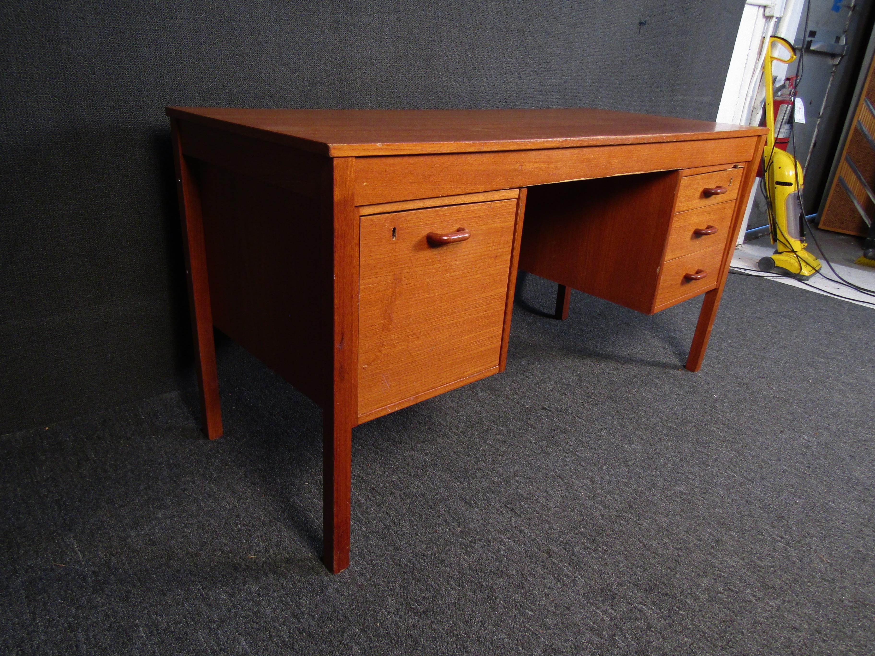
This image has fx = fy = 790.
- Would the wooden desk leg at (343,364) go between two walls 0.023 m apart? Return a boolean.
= false
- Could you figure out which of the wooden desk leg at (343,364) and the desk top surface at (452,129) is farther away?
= desk top surface
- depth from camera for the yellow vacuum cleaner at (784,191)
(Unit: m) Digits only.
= 3.58
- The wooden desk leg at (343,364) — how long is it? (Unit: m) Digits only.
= 0.76
